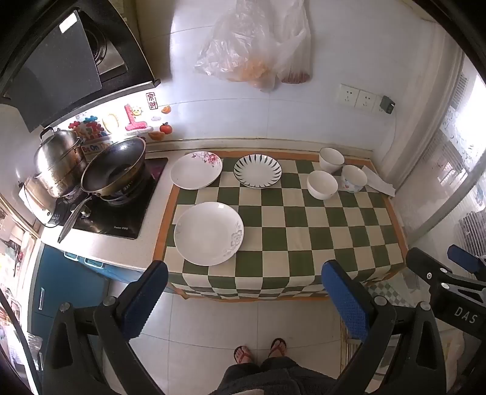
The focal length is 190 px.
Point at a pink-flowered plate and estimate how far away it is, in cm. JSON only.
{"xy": [196, 170], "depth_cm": 70.0}
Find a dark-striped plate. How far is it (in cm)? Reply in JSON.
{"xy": [257, 171], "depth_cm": 69.3}
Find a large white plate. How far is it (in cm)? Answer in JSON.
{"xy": [209, 233], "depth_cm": 54.4}
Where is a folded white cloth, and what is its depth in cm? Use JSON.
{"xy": [380, 182], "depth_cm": 64.2}
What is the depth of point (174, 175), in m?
0.668
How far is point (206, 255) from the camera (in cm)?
50.0
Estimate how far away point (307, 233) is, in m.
0.542
